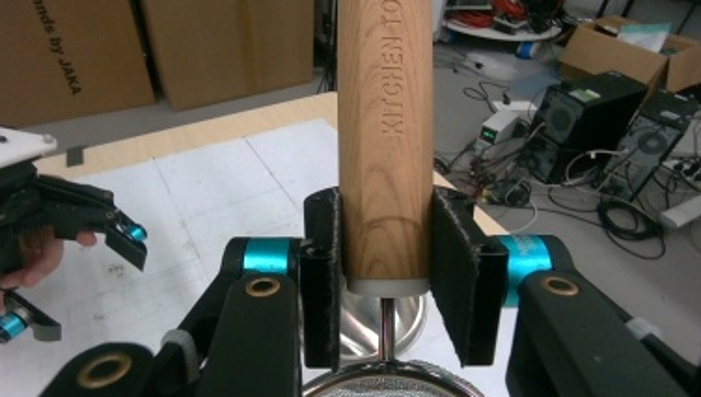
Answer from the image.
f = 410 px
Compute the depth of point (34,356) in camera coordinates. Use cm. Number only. 33.4
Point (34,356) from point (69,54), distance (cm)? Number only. 172.0
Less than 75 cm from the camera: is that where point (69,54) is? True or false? false
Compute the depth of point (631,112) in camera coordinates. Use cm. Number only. 155.9
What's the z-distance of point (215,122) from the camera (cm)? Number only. 65.9
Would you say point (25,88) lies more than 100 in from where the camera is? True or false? false
